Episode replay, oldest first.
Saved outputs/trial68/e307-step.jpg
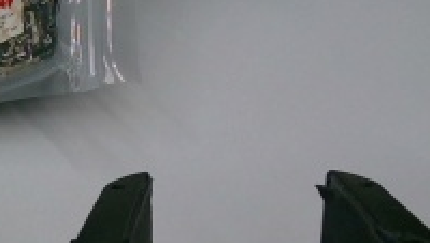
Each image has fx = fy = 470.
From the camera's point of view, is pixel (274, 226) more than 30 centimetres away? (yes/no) No
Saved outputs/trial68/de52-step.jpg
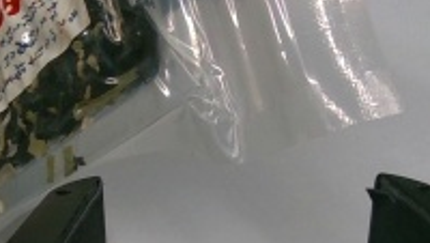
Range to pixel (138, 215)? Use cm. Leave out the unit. 23.8
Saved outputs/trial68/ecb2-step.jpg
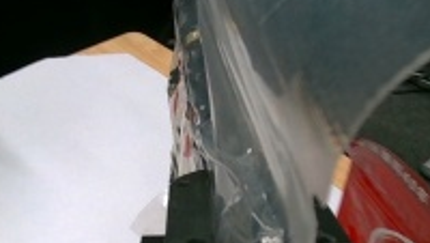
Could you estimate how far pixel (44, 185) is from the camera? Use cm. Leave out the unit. 52.0
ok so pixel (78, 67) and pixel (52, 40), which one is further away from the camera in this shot pixel (52, 40)
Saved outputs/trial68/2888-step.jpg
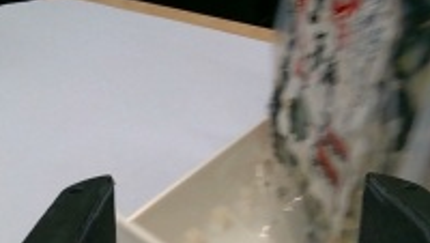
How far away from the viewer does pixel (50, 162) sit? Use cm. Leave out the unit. 36.4
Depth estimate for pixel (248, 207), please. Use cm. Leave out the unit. 30.3
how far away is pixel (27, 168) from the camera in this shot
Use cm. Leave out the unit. 35.8
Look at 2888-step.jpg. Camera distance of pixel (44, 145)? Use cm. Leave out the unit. 38.6
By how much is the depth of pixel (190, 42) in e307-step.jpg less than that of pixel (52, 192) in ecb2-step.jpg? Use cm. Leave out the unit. 15.7
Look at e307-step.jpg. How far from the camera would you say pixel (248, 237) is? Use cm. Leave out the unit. 22.5
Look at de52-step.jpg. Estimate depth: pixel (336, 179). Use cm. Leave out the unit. 23.5
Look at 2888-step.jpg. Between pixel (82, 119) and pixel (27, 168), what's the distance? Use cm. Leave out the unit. 7.5
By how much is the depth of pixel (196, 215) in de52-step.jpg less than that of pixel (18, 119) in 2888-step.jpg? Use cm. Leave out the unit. 18.9
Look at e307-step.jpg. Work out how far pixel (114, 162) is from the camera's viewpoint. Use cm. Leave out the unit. 27.5
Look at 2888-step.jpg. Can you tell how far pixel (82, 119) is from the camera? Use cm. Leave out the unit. 41.6
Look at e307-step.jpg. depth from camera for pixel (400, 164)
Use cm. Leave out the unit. 24.7
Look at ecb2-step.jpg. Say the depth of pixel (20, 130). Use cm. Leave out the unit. 59.4
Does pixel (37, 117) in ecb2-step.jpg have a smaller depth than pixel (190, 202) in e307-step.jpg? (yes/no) No
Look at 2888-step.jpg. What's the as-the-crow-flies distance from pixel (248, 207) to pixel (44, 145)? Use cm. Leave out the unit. 18.8
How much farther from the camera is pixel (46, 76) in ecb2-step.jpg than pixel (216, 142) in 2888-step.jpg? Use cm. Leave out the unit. 31.4
